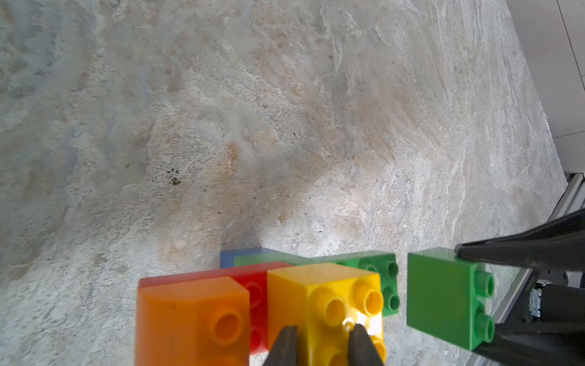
- distance from camera to the orange brick @ [192, 342] (cm): 7.9
- line length the blue brick @ [230, 255] to the red brick @ [254, 281] (cm): 9.5
- lens-to-blue brick @ [230, 255] distance (cm): 19.9
- the red brick @ [254, 281] depth value (cm): 10.9
- depth reading for the surface at [161, 28] (cm): 20.6
